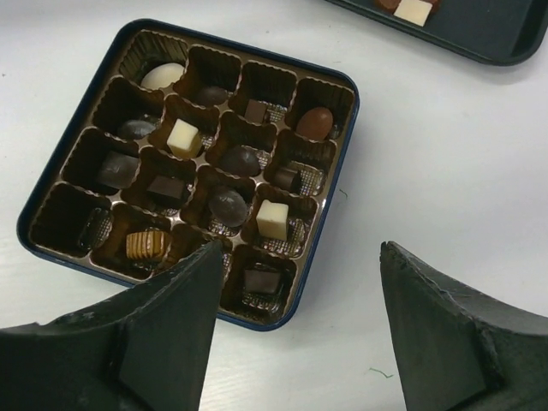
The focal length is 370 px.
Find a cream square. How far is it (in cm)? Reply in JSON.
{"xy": [272, 216], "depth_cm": 25.1}
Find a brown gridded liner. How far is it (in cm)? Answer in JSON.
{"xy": [88, 214], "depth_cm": 26.7}
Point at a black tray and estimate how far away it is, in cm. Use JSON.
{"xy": [491, 30], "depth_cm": 33.8}
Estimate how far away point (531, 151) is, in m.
0.310
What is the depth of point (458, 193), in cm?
29.9
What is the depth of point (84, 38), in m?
0.333
